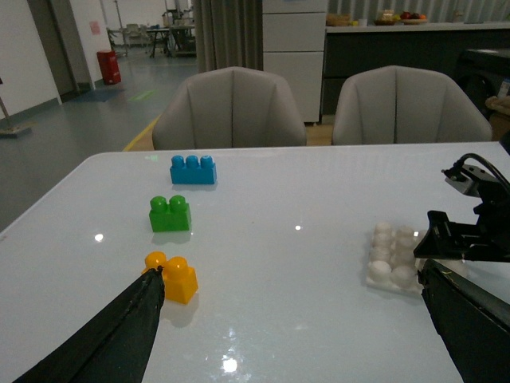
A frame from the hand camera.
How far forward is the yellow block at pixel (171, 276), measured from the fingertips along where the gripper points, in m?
About 0.218 metres
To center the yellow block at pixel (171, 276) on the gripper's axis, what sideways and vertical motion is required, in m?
0.113 metres left and 0.217 metres down
